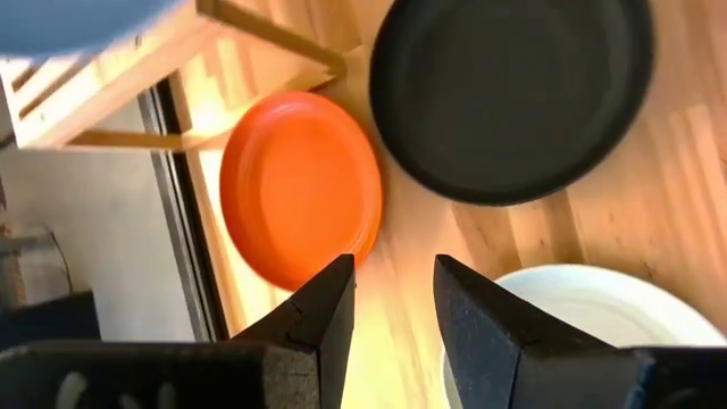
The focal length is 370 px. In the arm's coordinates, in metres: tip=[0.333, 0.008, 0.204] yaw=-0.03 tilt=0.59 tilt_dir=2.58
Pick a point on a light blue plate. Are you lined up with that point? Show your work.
Light blue plate: pixel (49, 27)
Where the gripper would land: (514, 215)
Gap right in the picture ≈ -0.146 m
Gap up in the picture ≈ 0.093 m
Picture right, in the arm's axes = (cos(yaw), sin(yaw)) = (cos(-0.03), sin(-0.03)) = (1.000, -0.030)
Picture up, in the arm's axes = (-sin(yaw), cos(yaw)) = (0.030, 1.000)
Move = gap right * picture right + gap up * picture up = -0.146 * (1.000, -0.030) + 0.093 * (0.030, 1.000) = (-0.143, 0.097) m
New position = tip + move = (0.333, 0.008) + (-0.143, 0.097) = (0.190, 0.105) m
Distance to move = sqrt((-0.143)^2 + 0.097^2) = 0.173 m
Lined up (within 0.02 m)? 0.173 >= 0.02, so no
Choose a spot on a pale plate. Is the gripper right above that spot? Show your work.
Pale plate: pixel (615, 306)
Where the gripper would land: (514, 215)
Gap right in the picture ≈ 0.070 m
Gap up in the picture ≈ -0.063 m
Picture right, in the arm's axes = (cos(yaw), sin(yaw)) = (cos(-0.03), sin(-0.03)) = (1.000, -0.030)
Picture up, in the arm's axes = (-sin(yaw), cos(yaw)) = (0.030, 1.000)
Move = gap right * picture right + gap up * picture up = 0.070 * (1.000, -0.030) + (-0.063) * (0.030, 1.000) = (0.068, -0.065) m
New position = tip + move = (0.333, 0.008) + (0.068, -0.065) = (0.401, -0.057) m
Distance to move = sqrt(0.068^2 + (-0.065)^2) = 0.094 m
Lined up (within 0.02 m)? 0.094 >= 0.02, so no
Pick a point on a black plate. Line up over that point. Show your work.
Black plate: pixel (508, 85)
Where the gripper would land: (514, 215)
Gap right in the picture ≈ -0.004 m
Gap up in the picture ≈ 0.102 m
Picture right, in the arm's axes = (cos(yaw), sin(yaw)) = (cos(-0.03), sin(-0.03)) = (1.000, -0.030)
Picture up, in the arm's axes = (-sin(yaw), cos(yaw)) = (0.030, 1.000)
Move = gap right * picture right + gap up * picture up = -0.004 * (1.000, -0.030) + 0.102 * (0.030, 1.000) = (-0.001, 0.102) m
New position = tip + move = (0.333, 0.008) + (-0.001, 0.102) = (0.332, 0.110) m
Distance to move = sqrt((-0.001)^2 + 0.102^2) = 0.102 m
Lined up to begin with (within 0.02 m)? 0.102 >= 0.02, so no
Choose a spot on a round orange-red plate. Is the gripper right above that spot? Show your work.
Round orange-red plate: pixel (299, 174)
Where the gripper would land: (514, 215)
Gap right in the picture ≈ -0.208 m
Gap up in the picture ≈ 0.038 m
Picture right, in the arm's axes = (cos(yaw), sin(yaw)) = (cos(-0.03), sin(-0.03)) = (1.000, -0.030)
Picture up, in the arm's axes = (-sin(yaw), cos(yaw)) = (0.030, 1.000)
Move = gap right * picture right + gap up * picture up = -0.208 * (1.000, -0.030) + 0.038 * (0.030, 1.000) = (-0.207, 0.044) m
New position = tip + move = (0.333, 0.008) + (-0.207, 0.044) = (0.126, 0.052) m
Distance to move = sqrt((-0.207)^2 + 0.044^2) = 0.212 m
Lined up (within 0.02 m)? 0.212 >= 0.02, so no
